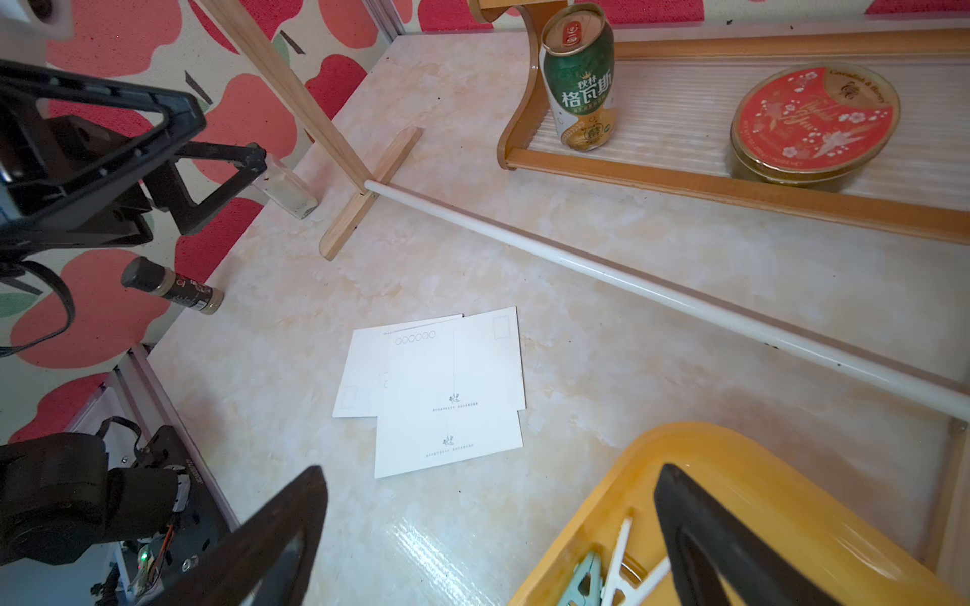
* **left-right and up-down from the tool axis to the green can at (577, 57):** 2.9in right; 4.9in up
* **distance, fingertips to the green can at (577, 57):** 12.3in
